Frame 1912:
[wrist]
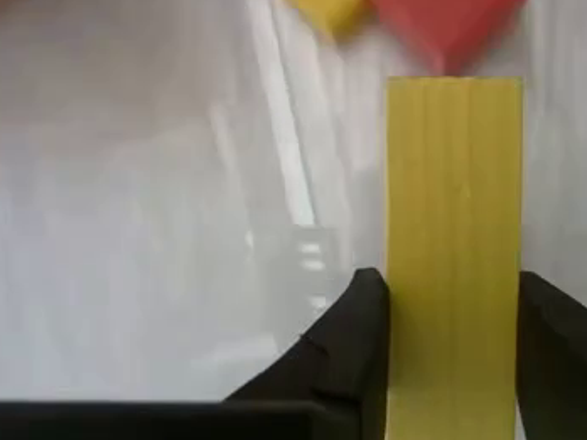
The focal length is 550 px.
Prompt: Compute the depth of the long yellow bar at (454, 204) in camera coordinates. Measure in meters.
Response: 0.091 m

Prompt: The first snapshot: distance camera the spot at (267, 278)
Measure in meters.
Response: 0.160 m

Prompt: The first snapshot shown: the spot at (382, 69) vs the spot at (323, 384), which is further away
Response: The spot at (382, 69)

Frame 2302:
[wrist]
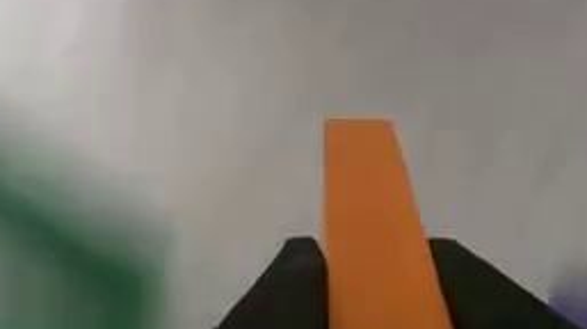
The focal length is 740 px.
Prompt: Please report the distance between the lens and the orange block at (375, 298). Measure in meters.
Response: 0.085 m

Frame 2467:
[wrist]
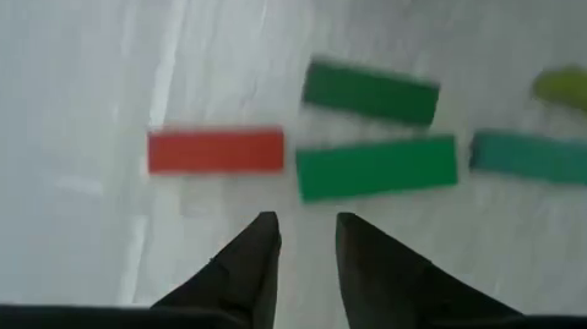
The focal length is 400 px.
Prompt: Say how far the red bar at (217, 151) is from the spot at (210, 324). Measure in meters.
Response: 0.189 m

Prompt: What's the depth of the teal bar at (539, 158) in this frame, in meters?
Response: 0.244 m

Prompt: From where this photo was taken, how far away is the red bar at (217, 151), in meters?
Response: 0.222 m

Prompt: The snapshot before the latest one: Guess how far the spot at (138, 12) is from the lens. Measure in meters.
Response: 0.246 m

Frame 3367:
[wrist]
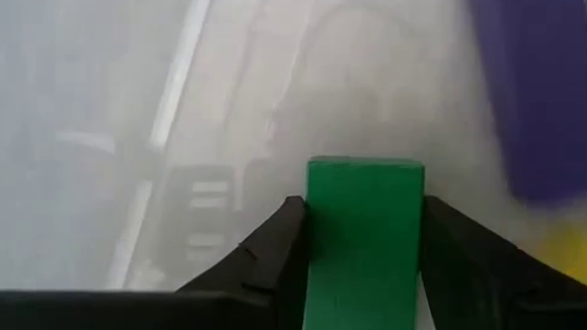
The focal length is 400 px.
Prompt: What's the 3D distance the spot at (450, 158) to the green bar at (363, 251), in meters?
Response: 0.044 m

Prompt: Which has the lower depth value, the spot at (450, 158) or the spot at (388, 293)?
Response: The spot at (388, 293)

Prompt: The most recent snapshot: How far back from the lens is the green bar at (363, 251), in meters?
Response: 0.101 m

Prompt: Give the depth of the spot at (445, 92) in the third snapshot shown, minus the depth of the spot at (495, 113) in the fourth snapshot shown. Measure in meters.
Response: 0.134 m

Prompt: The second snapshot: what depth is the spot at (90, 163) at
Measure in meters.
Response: 0.234 m

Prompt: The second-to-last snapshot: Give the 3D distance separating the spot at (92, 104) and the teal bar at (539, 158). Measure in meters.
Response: 0.267 m

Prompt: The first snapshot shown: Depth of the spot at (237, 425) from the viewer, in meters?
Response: 0.037 m

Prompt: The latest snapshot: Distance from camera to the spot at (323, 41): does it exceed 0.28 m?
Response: No

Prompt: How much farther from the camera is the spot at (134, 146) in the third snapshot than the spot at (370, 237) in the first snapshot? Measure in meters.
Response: 0.080 m

